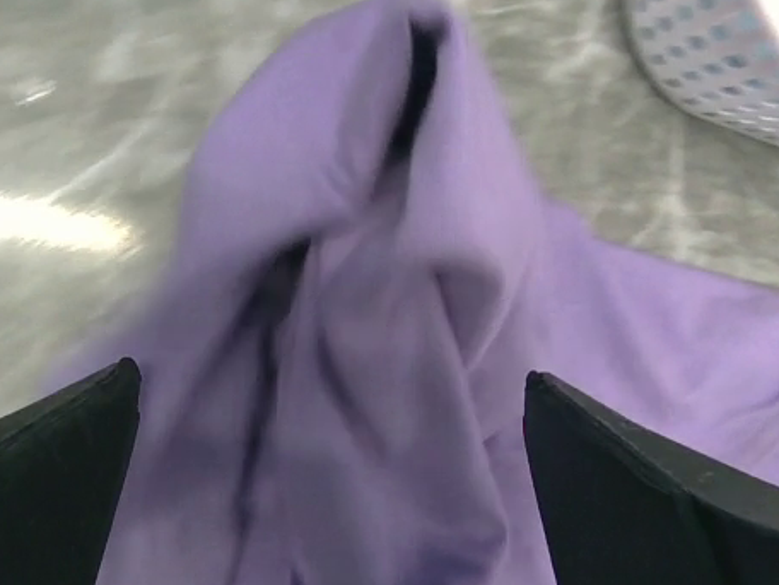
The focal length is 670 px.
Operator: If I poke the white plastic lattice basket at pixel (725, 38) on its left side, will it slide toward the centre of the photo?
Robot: No
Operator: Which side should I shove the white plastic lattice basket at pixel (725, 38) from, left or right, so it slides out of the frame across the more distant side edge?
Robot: Right
